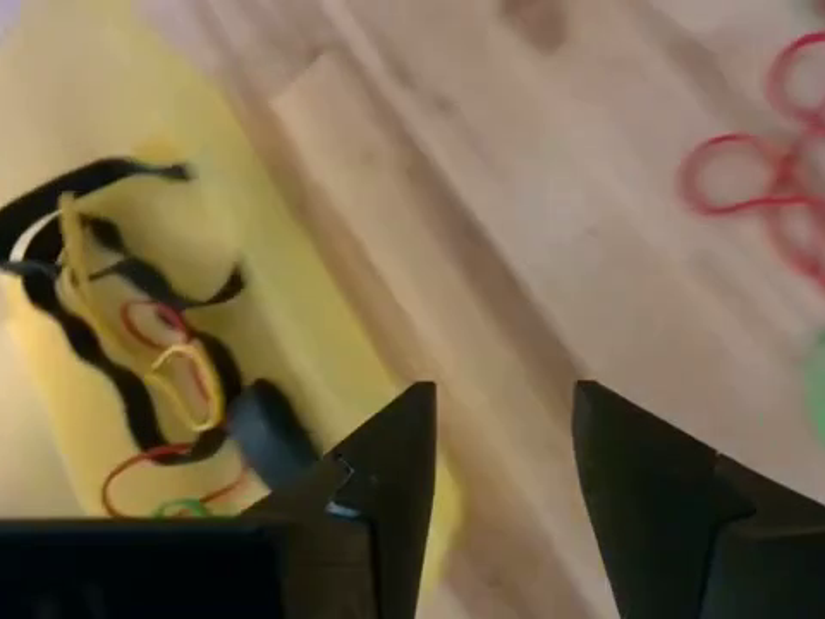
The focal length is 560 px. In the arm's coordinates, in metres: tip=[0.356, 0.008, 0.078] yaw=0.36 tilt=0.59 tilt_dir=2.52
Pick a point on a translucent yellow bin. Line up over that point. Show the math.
Translucent yellow bin: at (79, 95)
Where the gripper would land: (585, 402)
Gap right in the image ~ -0.221 m
Gap up in the image ~ 0.139 m
Image right, in the arm's axes = (cos(yaw), sin(yaw)) = (cos(0.36), sin(0.36)) = (0.936, 0.352)
Image up, in the arm's axes = (-sin(yaw), cos(yaw)) = (-0.352, 0.936)
Move = gap right * image right + gap up * image up = -0.221 * (0.936, 0.352) + 0.139 * (-0.352, 0.936) = (-0.256, 0.052) m
Target = tip + move = (0.356, 0.008) + (-0.256, 0.052) = (0.100, 0.060) m
Distance to move = sqrt((-0.256)**2 + 0.052**2) = 0.261 m
Lined up to begin with (within 0.02 m)? 0.261 >= 0.02, so no
